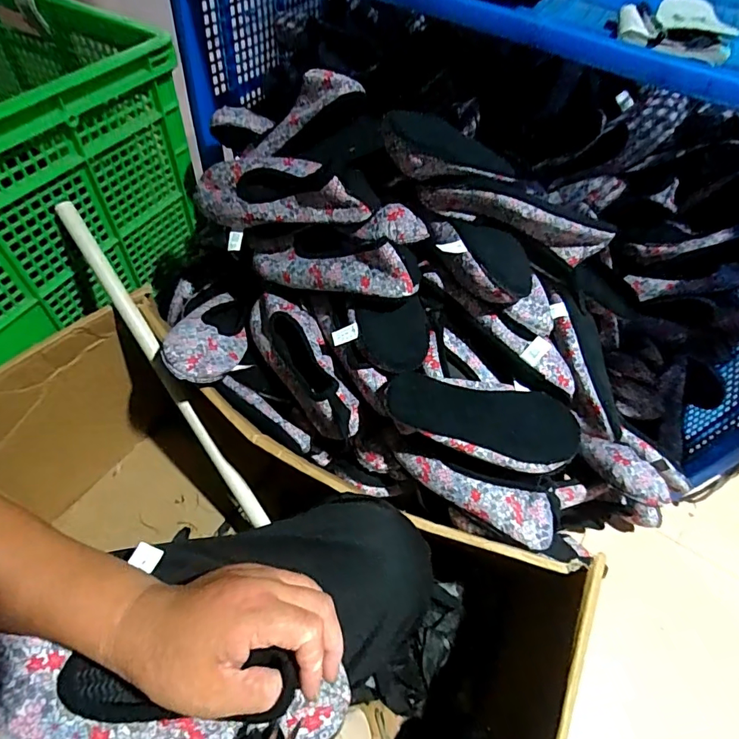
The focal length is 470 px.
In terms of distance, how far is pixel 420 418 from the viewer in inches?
20.76

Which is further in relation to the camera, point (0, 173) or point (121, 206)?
point (121, 206)

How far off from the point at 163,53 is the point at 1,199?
303 mm

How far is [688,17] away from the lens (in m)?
0.547

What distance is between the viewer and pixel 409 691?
641 millimetres

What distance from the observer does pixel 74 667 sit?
0.316 m

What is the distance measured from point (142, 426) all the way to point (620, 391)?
858 mm

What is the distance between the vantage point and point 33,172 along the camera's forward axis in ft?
1.950

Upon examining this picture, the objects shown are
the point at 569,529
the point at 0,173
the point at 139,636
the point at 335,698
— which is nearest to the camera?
the point at 139,636

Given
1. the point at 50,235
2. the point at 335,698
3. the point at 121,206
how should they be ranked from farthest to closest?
the point at 121,206 → the point at 50,235 → the point at 335,698

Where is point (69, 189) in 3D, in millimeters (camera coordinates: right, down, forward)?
(-416, -250, 647)

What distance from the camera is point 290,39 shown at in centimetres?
80.1

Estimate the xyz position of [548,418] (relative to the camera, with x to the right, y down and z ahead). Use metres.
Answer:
(0.216, 0.060, 0.562)

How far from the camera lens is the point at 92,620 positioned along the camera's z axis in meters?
0.280

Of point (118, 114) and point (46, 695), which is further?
point (118, 114)

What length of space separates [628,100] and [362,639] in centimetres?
93.3

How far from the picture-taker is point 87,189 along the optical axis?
2.196 ft

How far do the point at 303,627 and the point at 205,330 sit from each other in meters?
0.439

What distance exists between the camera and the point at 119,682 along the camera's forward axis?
0.313 m

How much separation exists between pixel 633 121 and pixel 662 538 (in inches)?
28.93

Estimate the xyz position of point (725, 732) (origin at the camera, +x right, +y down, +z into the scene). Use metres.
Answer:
(0.526, 0.536, 0.691)

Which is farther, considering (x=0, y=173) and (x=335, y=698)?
(x=0, y=173)

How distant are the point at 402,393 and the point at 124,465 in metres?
0.567
